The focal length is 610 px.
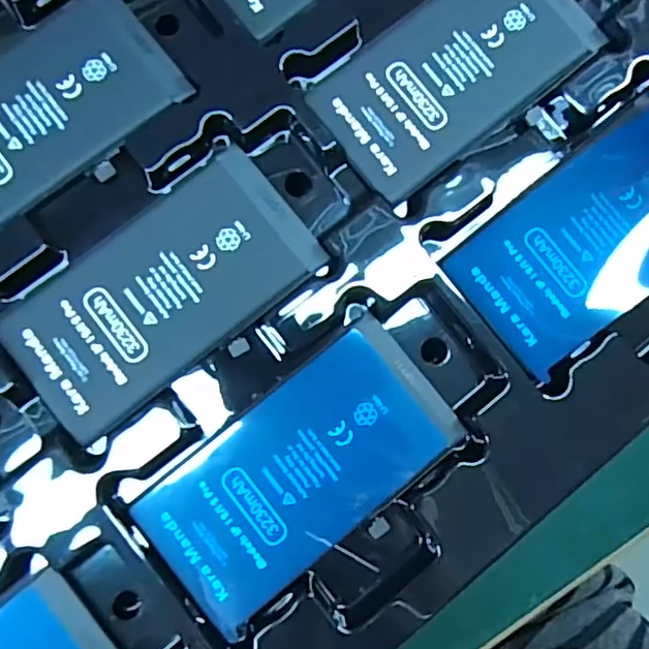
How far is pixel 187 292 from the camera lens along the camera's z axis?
16.8 cm

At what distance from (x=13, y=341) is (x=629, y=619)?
372mm

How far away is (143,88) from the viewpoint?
17.3 cm

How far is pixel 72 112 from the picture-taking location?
6.69 inches

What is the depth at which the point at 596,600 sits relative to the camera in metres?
0.36

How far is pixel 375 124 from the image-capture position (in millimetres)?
178

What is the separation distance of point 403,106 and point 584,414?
10.1 centimetres

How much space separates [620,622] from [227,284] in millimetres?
328

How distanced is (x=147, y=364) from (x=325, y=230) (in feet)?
0.20

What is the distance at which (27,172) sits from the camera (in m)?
0.17

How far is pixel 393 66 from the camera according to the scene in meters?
0.18

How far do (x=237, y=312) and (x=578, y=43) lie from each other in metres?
0.13

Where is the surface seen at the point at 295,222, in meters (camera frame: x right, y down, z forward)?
(-0.008, -0.029, 0.174)

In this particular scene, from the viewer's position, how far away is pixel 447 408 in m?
0.17

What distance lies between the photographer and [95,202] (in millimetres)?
171

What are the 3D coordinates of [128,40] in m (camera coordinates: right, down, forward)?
(-0.057, -0.083, 0.173)

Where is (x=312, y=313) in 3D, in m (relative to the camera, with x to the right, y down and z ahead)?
(-0.003, -0.003, 0.173)

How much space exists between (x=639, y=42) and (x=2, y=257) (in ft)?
0.63

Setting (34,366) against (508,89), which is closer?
(34,366)
